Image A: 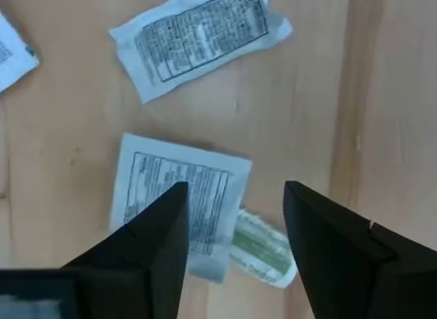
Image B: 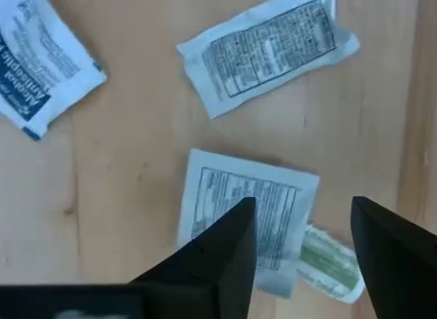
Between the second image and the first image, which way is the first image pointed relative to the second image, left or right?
right
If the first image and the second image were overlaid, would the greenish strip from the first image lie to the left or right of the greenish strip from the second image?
left
